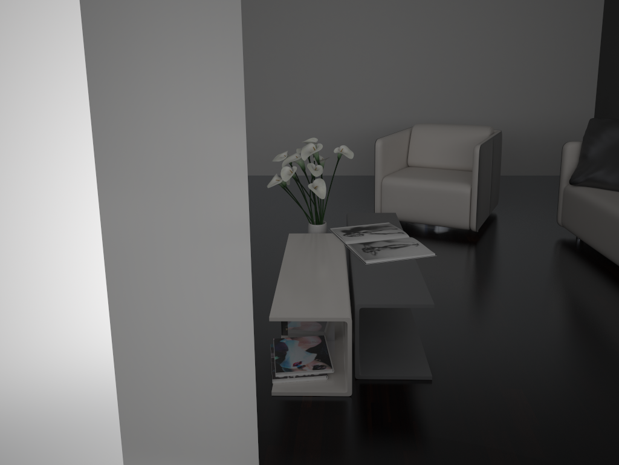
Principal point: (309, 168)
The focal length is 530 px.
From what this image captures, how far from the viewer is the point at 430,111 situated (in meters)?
5.67

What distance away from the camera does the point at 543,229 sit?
3890mm

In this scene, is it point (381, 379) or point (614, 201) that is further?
point (614, 201)

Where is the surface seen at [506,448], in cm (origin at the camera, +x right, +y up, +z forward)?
(63, -89, 169)

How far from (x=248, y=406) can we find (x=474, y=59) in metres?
5.74

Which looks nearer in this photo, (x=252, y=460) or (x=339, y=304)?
(x=252, y=460)

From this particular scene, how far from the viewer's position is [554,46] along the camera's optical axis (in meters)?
5.44

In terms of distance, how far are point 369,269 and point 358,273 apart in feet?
0.23

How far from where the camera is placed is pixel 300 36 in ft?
18.4

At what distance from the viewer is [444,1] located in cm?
544

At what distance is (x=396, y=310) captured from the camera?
8.57 ft

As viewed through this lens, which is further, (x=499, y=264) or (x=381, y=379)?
(x=499, y=264)

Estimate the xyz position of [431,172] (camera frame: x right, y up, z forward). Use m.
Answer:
(0.95, -0.03, 4.11)

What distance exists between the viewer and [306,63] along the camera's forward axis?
5668 mm

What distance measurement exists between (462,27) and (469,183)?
2.39 metres

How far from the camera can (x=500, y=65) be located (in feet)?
18.1

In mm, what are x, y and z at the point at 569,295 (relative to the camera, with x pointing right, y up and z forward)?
(1361, -664, 2783)

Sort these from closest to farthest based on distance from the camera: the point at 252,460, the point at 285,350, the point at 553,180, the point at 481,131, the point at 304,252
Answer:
the point at 252,460 → the point at 285,350 → the point at 304,252 → the point at 481,131 → the point at 553,180

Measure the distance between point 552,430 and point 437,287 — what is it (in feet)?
3.80

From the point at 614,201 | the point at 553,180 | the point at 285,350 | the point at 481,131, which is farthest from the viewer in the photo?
the point at 553,180

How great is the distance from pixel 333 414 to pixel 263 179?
397 cm

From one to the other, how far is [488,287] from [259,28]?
377 centimetres

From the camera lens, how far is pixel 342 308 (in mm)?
1980
